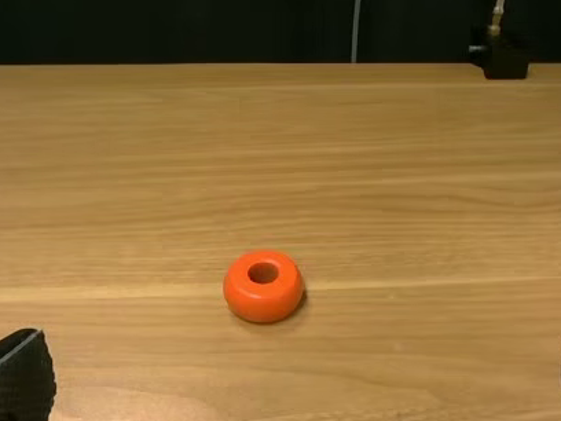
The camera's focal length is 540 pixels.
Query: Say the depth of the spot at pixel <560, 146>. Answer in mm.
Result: 451 mm
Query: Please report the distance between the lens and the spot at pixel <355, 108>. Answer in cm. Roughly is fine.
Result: 51 cm
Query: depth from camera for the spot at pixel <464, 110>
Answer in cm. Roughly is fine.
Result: 51 cm
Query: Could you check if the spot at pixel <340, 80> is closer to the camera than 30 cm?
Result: nope
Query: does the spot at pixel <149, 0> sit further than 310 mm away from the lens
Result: yep
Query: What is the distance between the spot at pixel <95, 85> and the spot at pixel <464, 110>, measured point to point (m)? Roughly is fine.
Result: 0.37 m
